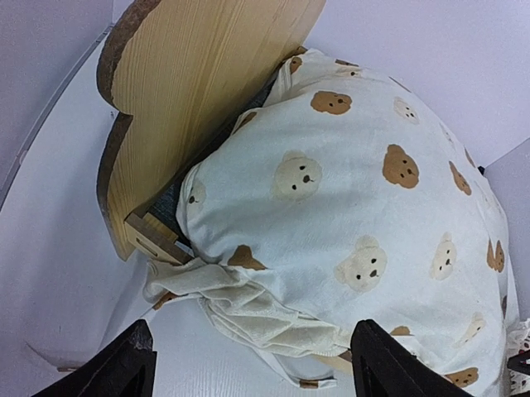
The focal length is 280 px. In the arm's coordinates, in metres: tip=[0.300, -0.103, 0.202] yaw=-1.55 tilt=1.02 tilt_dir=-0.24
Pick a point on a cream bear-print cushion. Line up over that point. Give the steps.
Cream bear-print cushion: at (343, 204)
Spot straight below the gripper: (180, 336)
Error right in the picture: about 0.072 m
Error up in the picture: about 0.082 m
Picture right, in the arm's axes = (cos(yaw), sin(yaw)) = (cos(-1.55), sin(-1.55)) = (0.021, -1.000)
Picture up, in the arm's axes = (-sin(yaw), cos(yaw)) = (1.000, 0.021)
Move = error right * picture right + error up * picture up = 0.072 * (0.021, -1.000) + 0.082 * (1.000, 0.021) = (0.084, -0.070) m
New position = tip + move = (0.300, -0.103) + (0.084, -0.070) = (0.384, -0.173) m
Length of the move = sqrt(0.084^2 + (-0.070)^2) = 0.109 m
Lined up before the move (within 0.02 m)? 0.109 >= 0.02, so no
